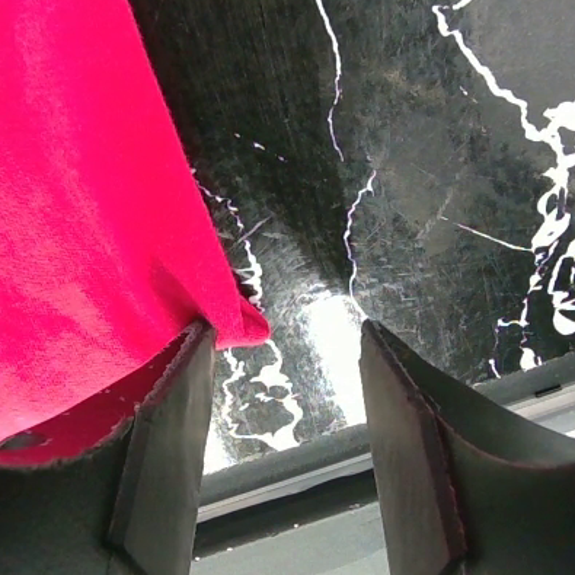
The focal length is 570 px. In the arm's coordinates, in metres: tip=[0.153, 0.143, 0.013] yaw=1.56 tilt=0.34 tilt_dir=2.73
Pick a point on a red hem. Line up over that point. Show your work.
Red hem: pixel (235, 320)
Where the gripper would land: (280, 313)
Gap right in the picture ≈ -0.012 m
Gap up in the picture ≈ 0.004 m
Picture right, in the arm's axes = (cos(yaw), sin(yaw)) = (cos(1.56), sin(1.56)) = (0.011, 1.000)
Picture up, in the arm's axes = (-sin(yaw), cos(yaw)) = (-1.000, 0.011)
Move = gap right × picture right + gap up × picture up = -0.012 × (0.011, 1.000) + 0.004 × (-1.000, 0.011) = (-0.004, -0.012) m
New position = tip + move = (0.153, 0.143) + (-0.004, -0.012) = (0.149, 0.131) m
Length of the move = √((-0.004)² + (-0.012)²) = 0.013 m
Lined up before the move (within 0.02 m)? 0.013 < 0.02, so yes
